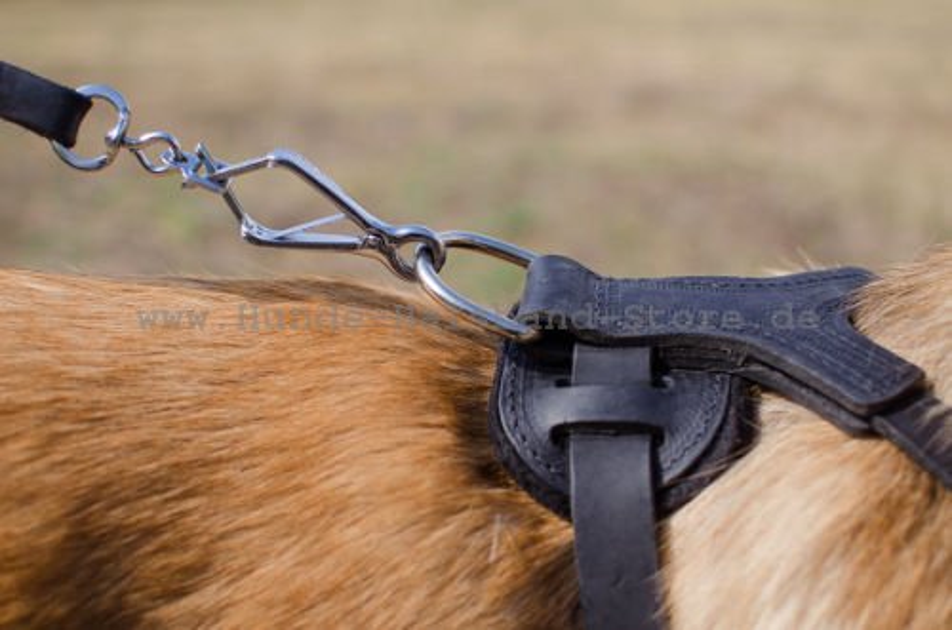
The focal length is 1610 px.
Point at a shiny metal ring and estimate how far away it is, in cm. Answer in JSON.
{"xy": [465, 303], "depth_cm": 51.2}
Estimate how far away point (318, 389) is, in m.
0.494
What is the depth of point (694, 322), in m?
0.490
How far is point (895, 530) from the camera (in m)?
0.446
